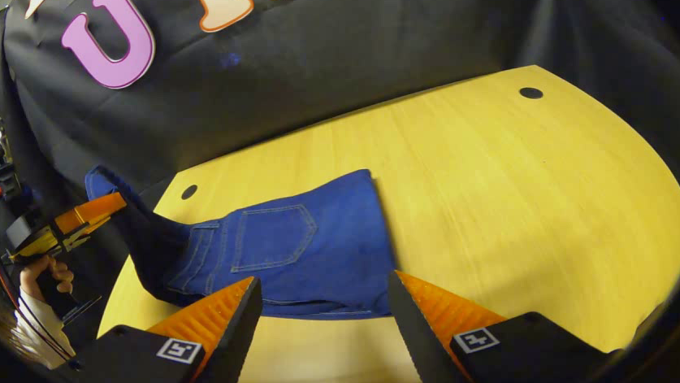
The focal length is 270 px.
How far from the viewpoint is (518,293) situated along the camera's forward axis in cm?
21.3

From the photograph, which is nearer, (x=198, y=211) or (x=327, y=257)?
(x=327, y=257)

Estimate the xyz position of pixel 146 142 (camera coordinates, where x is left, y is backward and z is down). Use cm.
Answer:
(56.3, -60.2, -15.0)

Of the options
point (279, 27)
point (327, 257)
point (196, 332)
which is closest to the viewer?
point (196, 332)

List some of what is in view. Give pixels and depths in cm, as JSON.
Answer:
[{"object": "jeans", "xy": [287, 253], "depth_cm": 32.8}, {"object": "yellow table", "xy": [530, 196], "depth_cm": 28.5}]

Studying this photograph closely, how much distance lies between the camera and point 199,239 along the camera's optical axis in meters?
0.418

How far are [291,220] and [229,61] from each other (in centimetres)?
41.8

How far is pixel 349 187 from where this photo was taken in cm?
37.8

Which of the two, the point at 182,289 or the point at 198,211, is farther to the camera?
the point at 198,211

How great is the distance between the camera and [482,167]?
35.5 cm

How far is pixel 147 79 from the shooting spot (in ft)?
1.493

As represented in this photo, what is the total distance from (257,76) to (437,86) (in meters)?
0.425

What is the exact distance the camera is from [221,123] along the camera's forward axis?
0.595m

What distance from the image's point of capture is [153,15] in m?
0.335

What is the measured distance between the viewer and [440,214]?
12.99 inches

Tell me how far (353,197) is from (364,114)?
312 millimetres

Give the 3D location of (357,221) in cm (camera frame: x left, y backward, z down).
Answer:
(-2.2, -32.6, 4.3)

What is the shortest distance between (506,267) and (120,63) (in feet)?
2.832
